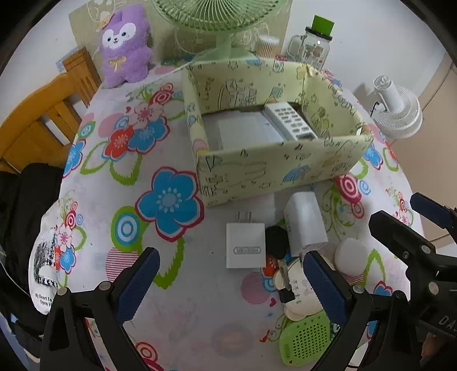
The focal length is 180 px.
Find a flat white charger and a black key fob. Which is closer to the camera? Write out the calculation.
Flat white charger: at (246, 245), depth: about 16.5 cm
Black key fob: at (276, 241), depth: about 18.7 cm
Compare the depths: 16.5 < 18.7
Closer: flat white charger
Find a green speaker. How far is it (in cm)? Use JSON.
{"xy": [306, 340], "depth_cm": 14.0}
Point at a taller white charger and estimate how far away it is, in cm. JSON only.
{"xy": [304, 225], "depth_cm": 15.2}
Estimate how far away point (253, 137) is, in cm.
19.2
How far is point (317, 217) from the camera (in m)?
0.156
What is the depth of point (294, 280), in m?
0.168
